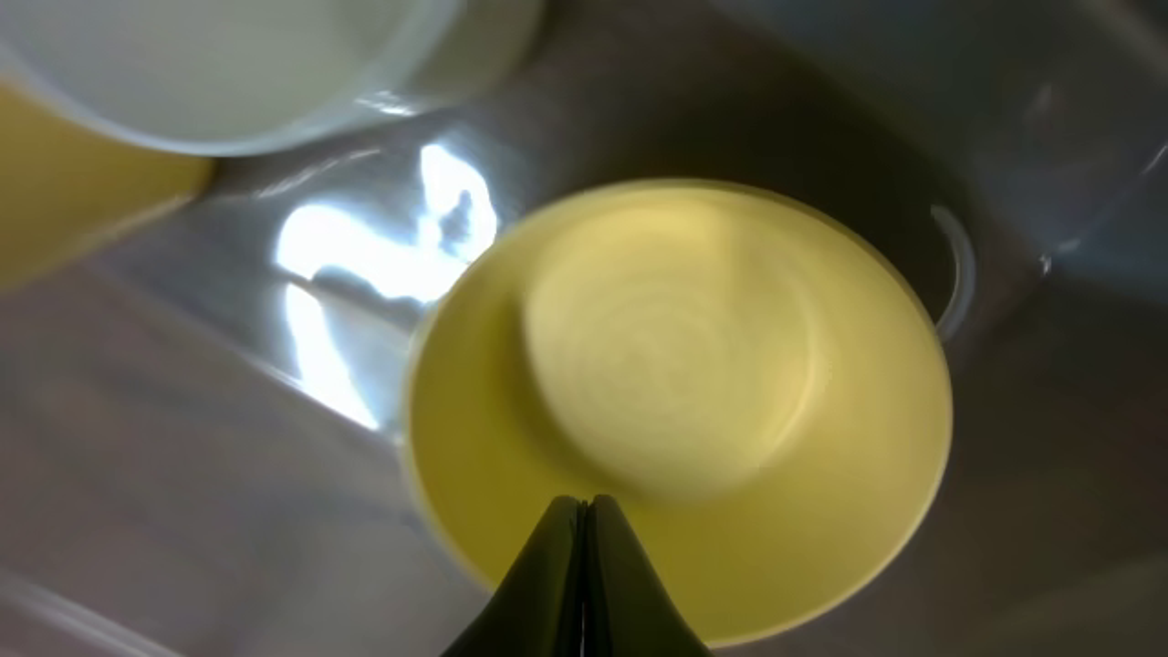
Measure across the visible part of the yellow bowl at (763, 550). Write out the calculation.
Physical size ≈ 13.0 cm
Edge pixels: (426, 333), (940, 473)
Size in the image = √((940 - 426)² + (473 - 333)²) = 533 px
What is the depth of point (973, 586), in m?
0.197
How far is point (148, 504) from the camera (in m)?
0.209
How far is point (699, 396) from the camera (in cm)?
17.1
